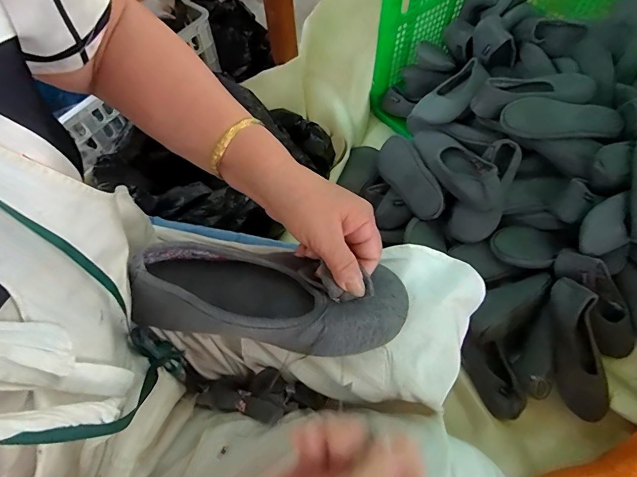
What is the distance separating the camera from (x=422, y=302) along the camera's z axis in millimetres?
366

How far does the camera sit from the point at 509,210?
33.20 inches

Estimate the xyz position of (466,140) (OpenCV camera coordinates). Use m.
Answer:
(0.330, -0.219, 0.877)

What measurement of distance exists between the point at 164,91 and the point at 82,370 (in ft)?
0.714

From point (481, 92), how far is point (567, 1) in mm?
462

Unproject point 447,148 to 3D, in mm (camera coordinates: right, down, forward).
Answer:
(274, -191, 841)

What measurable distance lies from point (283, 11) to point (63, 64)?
0.575 meters

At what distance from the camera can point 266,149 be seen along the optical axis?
0.316 meters

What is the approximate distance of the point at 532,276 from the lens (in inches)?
30.17

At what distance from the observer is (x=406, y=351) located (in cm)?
35.6

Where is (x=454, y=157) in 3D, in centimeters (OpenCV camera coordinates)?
(28.8, -17.1, 83.5)

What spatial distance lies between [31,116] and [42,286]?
92 mm

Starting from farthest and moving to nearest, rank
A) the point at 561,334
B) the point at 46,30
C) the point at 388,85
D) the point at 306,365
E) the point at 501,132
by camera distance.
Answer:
the point at 388,85 → the point at 501,132 → the point at 561,334 → the point at 306,365 → the point at 46,30

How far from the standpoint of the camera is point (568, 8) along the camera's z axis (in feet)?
3.392

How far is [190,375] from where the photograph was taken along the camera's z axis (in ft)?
1.251

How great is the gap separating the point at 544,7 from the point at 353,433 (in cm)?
127.4

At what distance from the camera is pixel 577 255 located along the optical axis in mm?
721

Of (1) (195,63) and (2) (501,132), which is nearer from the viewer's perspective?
(1) (195,63)

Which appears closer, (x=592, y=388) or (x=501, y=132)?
(x=592, y=388)

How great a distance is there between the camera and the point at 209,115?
31.9 centimetres

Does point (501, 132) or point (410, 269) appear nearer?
point (410, 269)

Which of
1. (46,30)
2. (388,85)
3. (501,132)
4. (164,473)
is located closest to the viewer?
(46,30)

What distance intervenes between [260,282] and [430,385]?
7.24 inches
